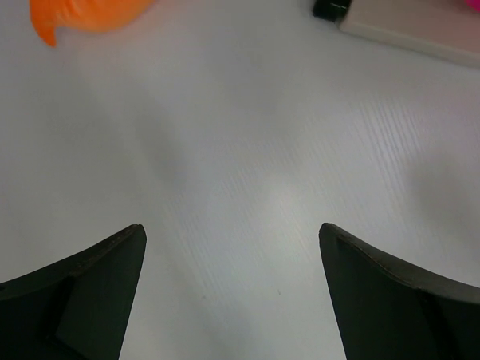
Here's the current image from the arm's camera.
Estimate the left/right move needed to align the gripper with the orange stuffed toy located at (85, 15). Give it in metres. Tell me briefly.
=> Just about 0.127 meters left.
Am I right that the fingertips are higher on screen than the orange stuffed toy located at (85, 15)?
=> No.
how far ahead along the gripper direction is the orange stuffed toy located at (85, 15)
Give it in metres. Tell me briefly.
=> Estimated 0.206 meters.
